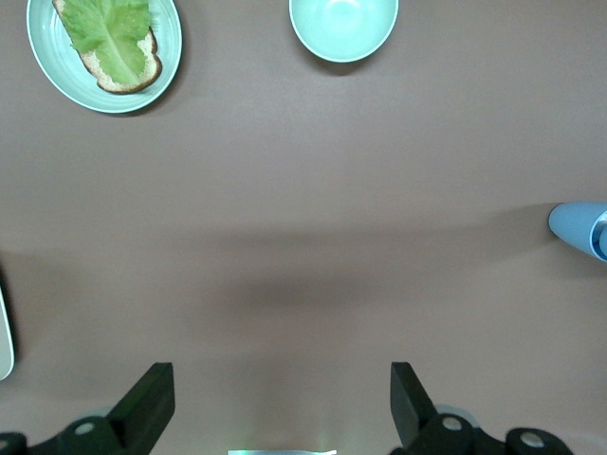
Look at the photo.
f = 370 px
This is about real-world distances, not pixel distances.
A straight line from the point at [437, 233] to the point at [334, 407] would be 346 mm long.
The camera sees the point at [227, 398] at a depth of 630 mm.
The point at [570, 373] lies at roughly 626 mm from the camera.
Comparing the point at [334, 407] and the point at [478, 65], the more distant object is the point at [334, 407].
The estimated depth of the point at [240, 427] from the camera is 643 mm.
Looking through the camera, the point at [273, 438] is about 649 mm away.
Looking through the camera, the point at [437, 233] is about 568 mm away.
